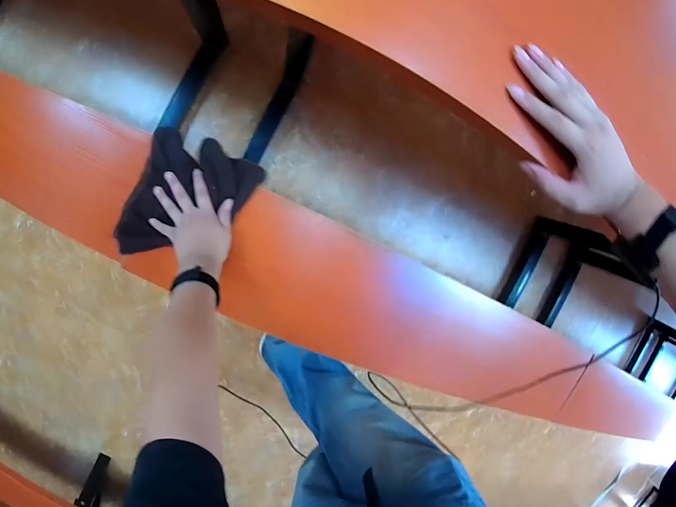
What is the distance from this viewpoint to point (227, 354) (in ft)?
3.43

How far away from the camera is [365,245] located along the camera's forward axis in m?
0.65

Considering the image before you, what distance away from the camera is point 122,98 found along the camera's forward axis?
30.82 inches

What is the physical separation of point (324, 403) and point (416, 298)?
0.28m

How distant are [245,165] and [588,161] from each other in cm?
50.9

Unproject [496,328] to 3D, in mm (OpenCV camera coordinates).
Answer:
(342, 162, 738)

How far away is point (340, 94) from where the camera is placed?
0.95 m

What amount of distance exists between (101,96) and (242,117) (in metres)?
0.40

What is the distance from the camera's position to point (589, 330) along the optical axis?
1.32m

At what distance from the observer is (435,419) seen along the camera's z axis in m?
1.25

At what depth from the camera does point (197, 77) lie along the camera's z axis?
2.734 feet

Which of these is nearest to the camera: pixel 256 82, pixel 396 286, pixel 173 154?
pixel 173 154

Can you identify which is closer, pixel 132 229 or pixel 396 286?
pixel 132 229

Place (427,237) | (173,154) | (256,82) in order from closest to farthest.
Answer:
(173,154), (256,82), (427,237)

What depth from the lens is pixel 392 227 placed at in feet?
3.46

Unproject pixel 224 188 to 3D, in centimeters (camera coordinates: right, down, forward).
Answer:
(-18.3, -10.5, 57.8)

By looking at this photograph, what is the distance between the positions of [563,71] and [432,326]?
53.6 cm

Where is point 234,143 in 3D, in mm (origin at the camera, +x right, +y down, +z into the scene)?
(-269, -288, 917)

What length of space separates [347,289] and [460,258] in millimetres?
573

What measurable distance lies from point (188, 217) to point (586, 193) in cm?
53.7

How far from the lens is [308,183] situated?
0.98 meters

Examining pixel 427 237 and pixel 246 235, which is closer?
pixel 246 235
